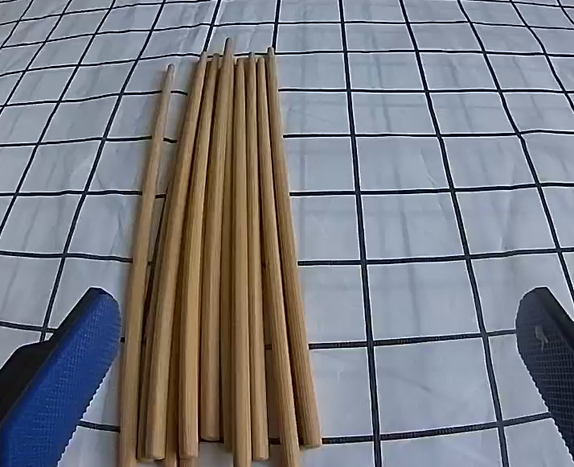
dist the dark grid seen at (477,183) to pixel (364,163):
0.06 meters
depth at the dark grid seen at (477,183):
0.24 meters
pixel (391,403) depth estimate:
0.18 meters
